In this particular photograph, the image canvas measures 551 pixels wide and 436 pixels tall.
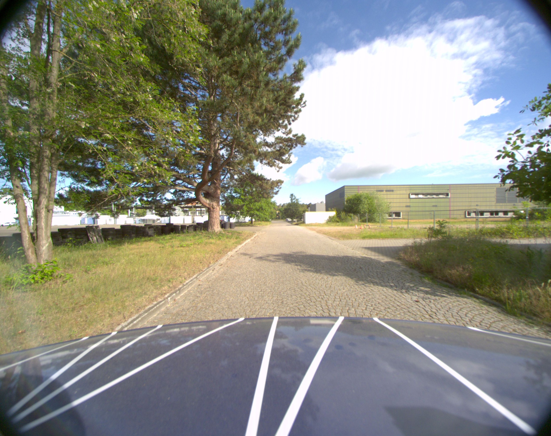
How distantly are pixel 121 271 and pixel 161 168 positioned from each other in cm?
305

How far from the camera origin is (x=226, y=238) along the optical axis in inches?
522

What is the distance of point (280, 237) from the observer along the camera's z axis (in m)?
16.7

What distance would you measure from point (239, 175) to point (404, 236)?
596 inches

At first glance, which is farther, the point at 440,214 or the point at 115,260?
the point at 440,214

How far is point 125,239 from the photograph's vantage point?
11.8 metres

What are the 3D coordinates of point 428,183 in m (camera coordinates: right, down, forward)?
(42.07, -10.12, 53.63)

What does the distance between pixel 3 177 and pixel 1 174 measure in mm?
1280

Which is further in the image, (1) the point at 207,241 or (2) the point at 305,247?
(1) the point at 207,241

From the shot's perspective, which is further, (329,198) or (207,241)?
(329,198)

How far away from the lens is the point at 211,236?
566 inches

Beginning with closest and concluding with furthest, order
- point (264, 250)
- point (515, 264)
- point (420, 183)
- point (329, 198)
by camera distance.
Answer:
point (515, 264) < point (264, 250) < point (420, 183) < point (329, 198)

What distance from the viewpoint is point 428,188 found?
53.6 metres

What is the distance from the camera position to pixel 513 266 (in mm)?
5475

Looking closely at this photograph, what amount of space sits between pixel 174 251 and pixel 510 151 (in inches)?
393

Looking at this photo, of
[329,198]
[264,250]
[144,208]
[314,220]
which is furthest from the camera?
[329,198]

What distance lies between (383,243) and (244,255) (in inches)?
341

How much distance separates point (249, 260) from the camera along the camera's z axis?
774 cm

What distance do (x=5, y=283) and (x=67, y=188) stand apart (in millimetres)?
2364

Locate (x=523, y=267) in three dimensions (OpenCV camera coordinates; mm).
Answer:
(6806, 1292, 5340)

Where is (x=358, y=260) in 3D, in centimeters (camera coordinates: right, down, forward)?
(319, 156, 758)

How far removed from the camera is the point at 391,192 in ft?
177

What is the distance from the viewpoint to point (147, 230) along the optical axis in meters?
15.8
